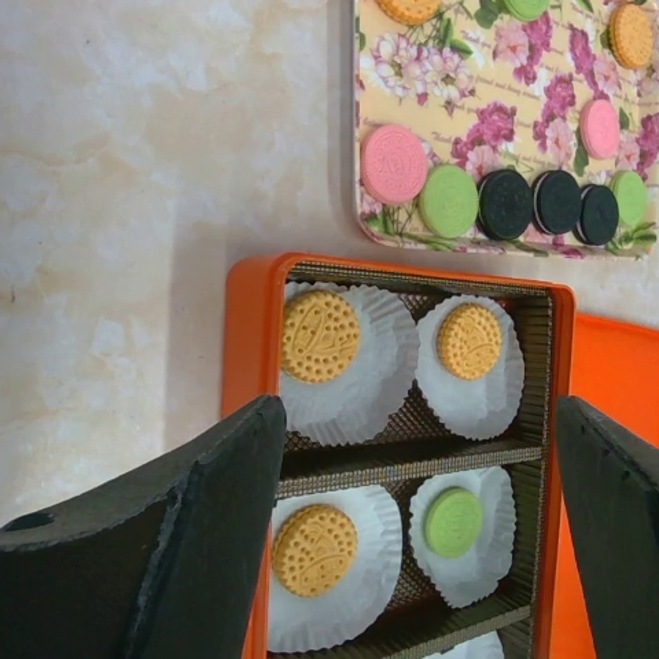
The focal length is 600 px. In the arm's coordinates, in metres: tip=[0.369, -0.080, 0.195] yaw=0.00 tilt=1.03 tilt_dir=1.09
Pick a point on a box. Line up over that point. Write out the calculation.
Box: pixel (251, 316)
Spot straight below the gripper: (198, 365)
Gap right in the picture ≈ 0.012 m
Gap up in the picture ≈ 0.024 m
Picture right, in the arm's axes = (cos(yaw), sin(yaw)) = (cos(0.00), sin(0.00)) = (1.000, 0.000)
Picture up, in the arm's axes = (-sin(yaw), cos(yaw)) = (0.000, 1.000)
Move = gap right * picture right + gap up * picture up = 0.012 * (1.000, 0.000) + 0.024 * (0.000, 1.000) = (0.012, 0.024) m
New position = tip + move = (0.369, -0.080) + (0.012, 0.024) = (0.381, -0.056) m
Length of the move = sqrt(0.012^2 + 0.024^2) = 0.027 m
Already lined up (within 0.02 m)? 0.027 >= 0.02, so no
